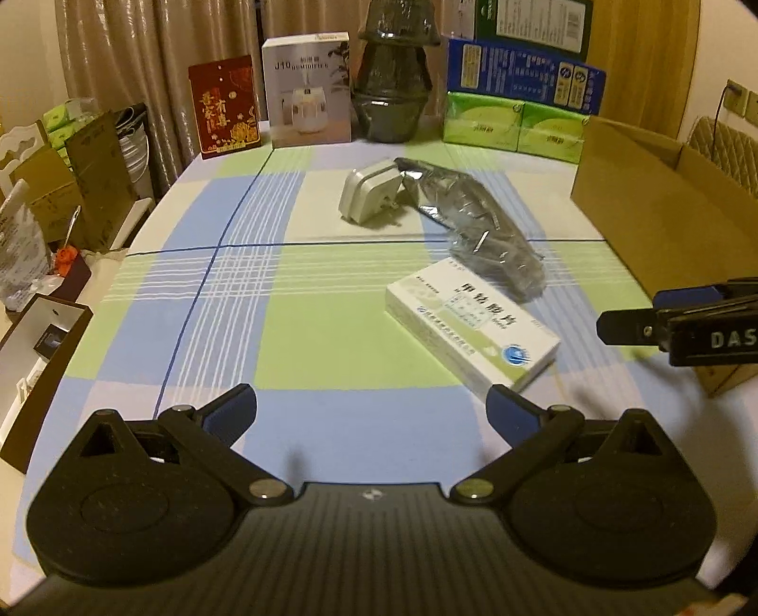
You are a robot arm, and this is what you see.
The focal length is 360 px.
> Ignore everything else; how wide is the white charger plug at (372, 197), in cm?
It measures about 7.2 cm.
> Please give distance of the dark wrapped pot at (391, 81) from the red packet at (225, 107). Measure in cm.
About 25.5 cm.
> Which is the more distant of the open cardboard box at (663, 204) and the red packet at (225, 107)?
My answer is the red packet.
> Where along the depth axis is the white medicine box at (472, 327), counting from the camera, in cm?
I'd say 23.1 cm.
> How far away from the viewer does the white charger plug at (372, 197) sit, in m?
0.334 m or so.
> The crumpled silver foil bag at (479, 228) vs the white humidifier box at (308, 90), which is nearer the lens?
Pretty sure it's the crumpled silver foil bag.
